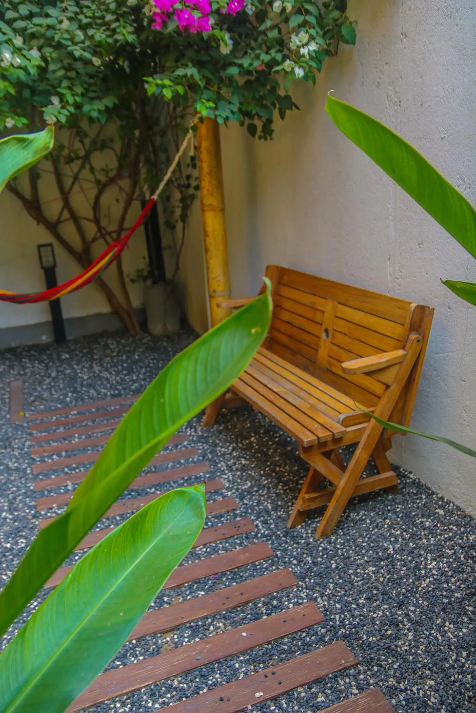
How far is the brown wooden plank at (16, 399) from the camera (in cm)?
375.2
